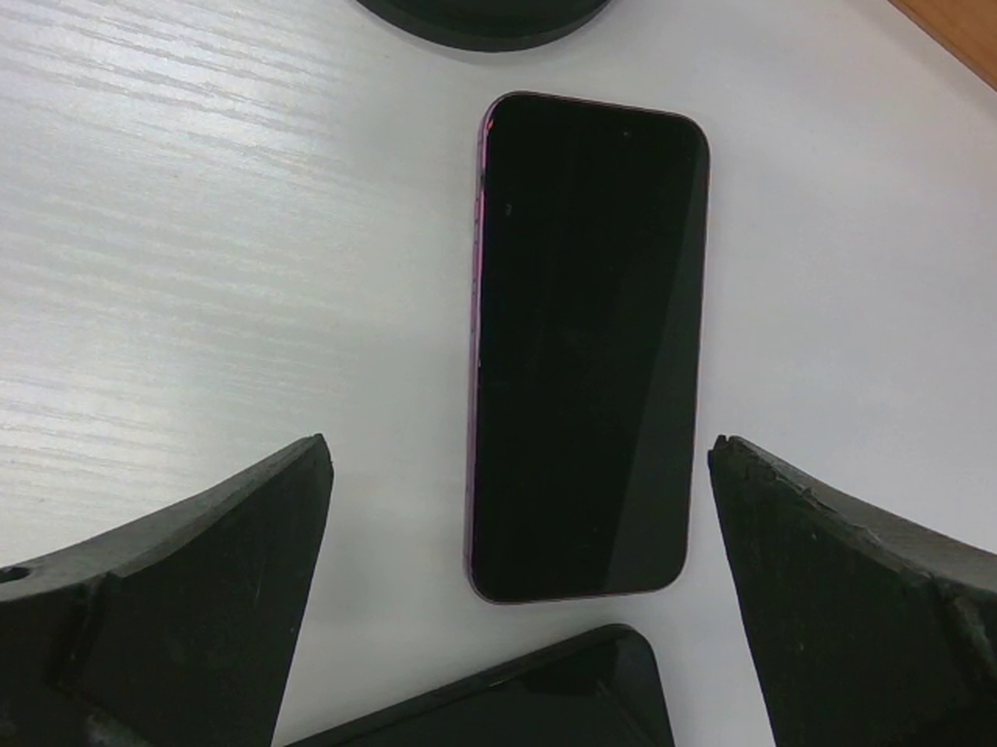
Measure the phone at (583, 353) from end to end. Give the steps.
True size ≈ 14.6 cm
Endpoints: (571, 597), (597, 103)
Size in pixels = sqrt((597 - 571)^2 + (597 - 103)^2) = 495 px
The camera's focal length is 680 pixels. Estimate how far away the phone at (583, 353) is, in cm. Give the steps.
Distance from the camera = focal length * true size / size in pixels = 680 * 14.6 / 495 = 20.1 cm
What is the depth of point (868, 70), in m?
0.233
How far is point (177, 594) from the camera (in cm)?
8.4
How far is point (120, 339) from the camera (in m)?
0.168
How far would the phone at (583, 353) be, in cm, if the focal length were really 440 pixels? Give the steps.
Distance from the camera = focal length * true size / size in pixels = 440 * 14.6 / 495 = 13.0 cm
